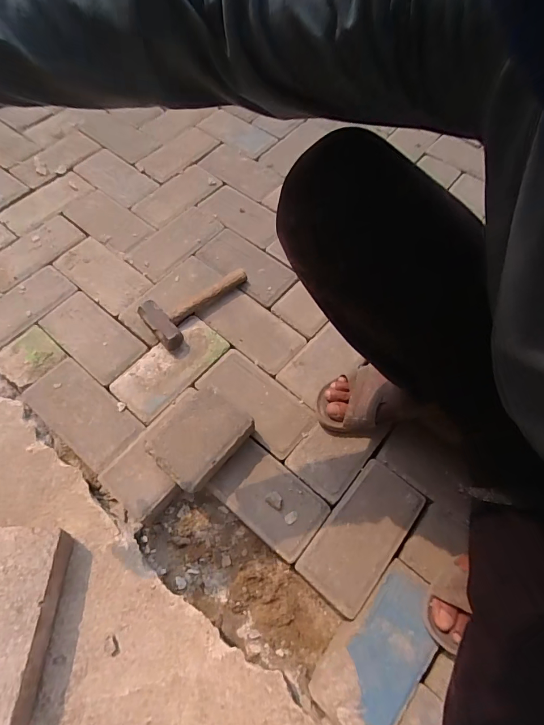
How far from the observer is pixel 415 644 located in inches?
19.72

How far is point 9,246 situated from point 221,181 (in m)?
0.475

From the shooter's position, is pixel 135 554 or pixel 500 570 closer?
pixel 500 570

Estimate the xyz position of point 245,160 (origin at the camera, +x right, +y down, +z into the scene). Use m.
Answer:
(-0.066, -0.496, 0.929)

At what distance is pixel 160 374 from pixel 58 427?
0.180 meters

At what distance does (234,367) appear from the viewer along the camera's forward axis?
678 millimetres

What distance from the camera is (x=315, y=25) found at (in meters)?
0.229

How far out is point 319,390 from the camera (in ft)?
2.185

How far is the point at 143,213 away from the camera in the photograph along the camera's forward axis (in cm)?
83.4

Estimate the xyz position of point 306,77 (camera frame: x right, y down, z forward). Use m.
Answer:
(0.023, -0.186, 0.247)

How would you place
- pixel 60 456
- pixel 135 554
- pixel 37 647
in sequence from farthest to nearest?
pixel 60 456
pixel 135 554
pixel 37 647

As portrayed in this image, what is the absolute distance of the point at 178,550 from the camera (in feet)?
1.939

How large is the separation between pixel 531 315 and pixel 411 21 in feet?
0.617

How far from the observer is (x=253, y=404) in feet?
2.135

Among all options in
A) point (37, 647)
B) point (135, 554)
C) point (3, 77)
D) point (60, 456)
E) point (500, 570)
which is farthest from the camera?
point (60, 456)

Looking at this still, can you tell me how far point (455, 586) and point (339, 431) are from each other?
260 mm

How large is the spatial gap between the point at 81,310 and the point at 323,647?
27.26 inches

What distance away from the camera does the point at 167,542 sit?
60.0cm

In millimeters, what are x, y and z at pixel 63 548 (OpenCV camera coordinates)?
(-279, 249, 506)

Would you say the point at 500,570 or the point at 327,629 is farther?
the point at 327,629

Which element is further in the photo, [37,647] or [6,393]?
[6,393]

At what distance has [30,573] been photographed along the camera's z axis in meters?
0.470

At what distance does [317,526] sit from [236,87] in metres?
0.539
